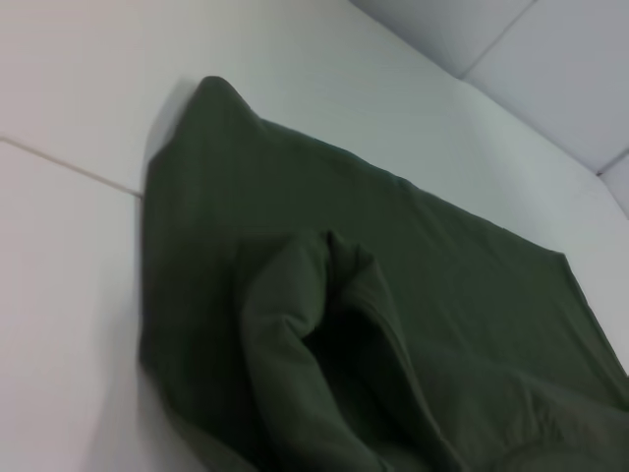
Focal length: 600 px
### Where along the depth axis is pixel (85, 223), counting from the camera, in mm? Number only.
292

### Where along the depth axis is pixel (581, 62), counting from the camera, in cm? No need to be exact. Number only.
97

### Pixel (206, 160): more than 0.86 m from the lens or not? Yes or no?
no

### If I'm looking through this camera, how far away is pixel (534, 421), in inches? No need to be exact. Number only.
17

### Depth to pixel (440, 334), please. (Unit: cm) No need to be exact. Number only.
43

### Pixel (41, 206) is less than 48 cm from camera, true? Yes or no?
yes

